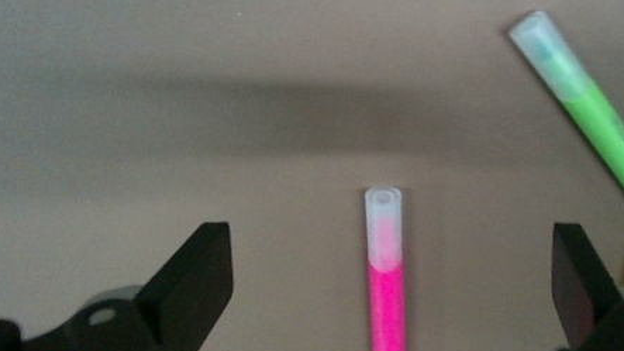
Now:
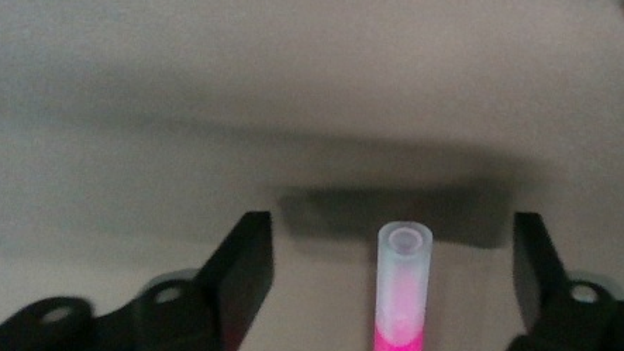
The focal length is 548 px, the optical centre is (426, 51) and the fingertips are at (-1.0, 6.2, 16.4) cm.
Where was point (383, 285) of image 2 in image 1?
[371, 228]
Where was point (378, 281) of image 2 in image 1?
[367, 225]
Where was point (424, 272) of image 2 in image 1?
[398, 216]
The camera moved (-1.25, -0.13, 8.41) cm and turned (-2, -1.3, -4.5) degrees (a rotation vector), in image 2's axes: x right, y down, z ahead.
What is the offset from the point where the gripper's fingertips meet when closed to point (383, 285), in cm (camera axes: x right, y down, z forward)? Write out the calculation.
Same point in image 1: (371, 228)
Lens distortion: small
Without the rotation = (371, 228) rotated by (2, 1.3, 4.5) degrees = (371, 202)
Shift in y = 202 - 285 = -83 px
Pixels from centre = 202 - 51 = 151 px
Depth = (focal length * move down - pixels from centre * move ahead) / shift = (548 * (-0.13) - 151 * 8.41) / (-83) = (-71.24 - 1269.91) / (-83) = -1341.15 / (-83) = 16.2 cm
Right of the camera = (x - centre x) * depth / focal length = (383 - 426) * 16.2 / 548 = -1.3 cm
Down from the camera = (y - centre y) * depth / focal length = (285 - 51) * 16.2 / 548 = 6.9 cm
From the fingertips = (right, down, depth) - fingertips = (-1.3, 6.9, 16.2) - (-1.0, 6.2, 16.4) = (-0.3, 0.7, -0.2) cm
Between the fingers? yes
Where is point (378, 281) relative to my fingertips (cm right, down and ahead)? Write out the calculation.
Same point in image 1: (367, 225)
Lens distortion: small
Without the rotation = (367, 225) rotated by (2, 1.3, 4.5) degrees = (368, 199)
Shift in y = 199 - 281 = -82 px
Pixels from centre = 199 - 51 = 148 px
Depth = (focal length * move down - pixels from centre * move ahead) / shift = (548 * (-0.13) - 148 * 8.41) / (-82) = (-71.24 - 1244.68) / (-82) = -1315.92 / (-82) = 16.0 cm
Right of the camera = (x - centre x) * depth / focal length = (378 - 426) * 16.0 / 548 = -1.4 cm
Down from the camera = (y - centre y) * depth / focal length = (281 - 51) * 16.0 / 548 = 6.7 cm
From the fingertips = (right, down, depth) - fingertips = (-1.4, 6.7, 16.0) - (-1.0, 6.2, 16.4) = (-0.4, 0.5, -0.4) cm
Between the fingers? yes
